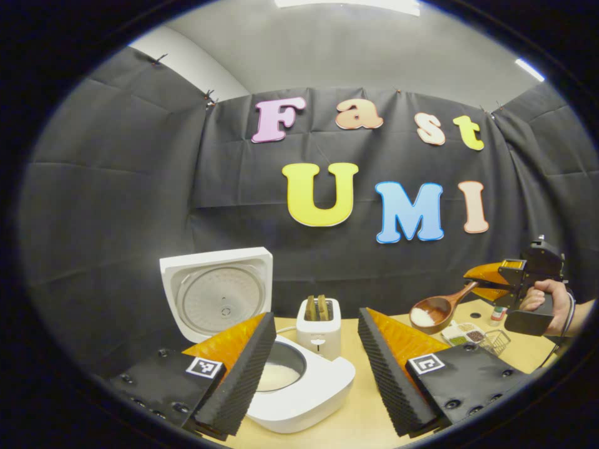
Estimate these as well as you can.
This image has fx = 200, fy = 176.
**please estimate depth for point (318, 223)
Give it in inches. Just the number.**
35.2

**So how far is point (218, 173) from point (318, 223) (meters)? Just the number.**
0.607

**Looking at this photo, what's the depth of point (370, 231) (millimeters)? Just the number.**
857

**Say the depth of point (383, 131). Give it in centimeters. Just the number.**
86.3

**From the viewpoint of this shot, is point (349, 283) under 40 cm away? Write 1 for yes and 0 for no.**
0

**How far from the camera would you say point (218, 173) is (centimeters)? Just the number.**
96.8

